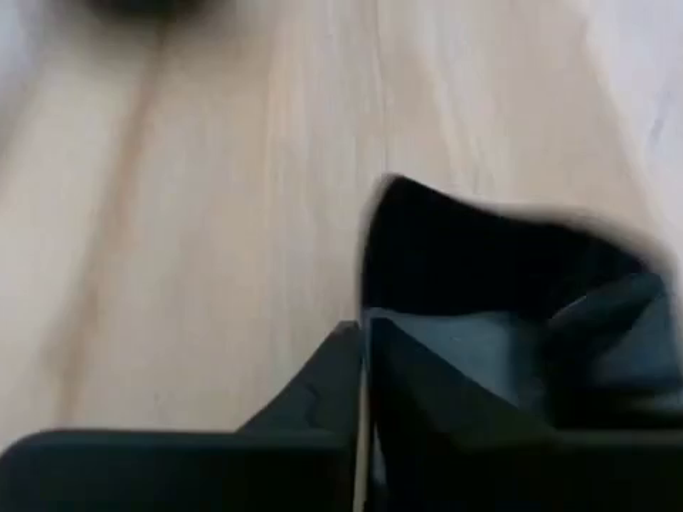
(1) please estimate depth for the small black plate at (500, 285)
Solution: Around 0.152 m.
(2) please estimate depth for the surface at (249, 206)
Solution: Around 0.161 m.
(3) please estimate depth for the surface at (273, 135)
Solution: Around 0.177 m.
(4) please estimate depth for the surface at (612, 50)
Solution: Around 0.214 m.
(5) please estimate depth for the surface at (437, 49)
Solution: Around 0.208 m.
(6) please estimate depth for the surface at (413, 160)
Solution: Around 0.176 m.
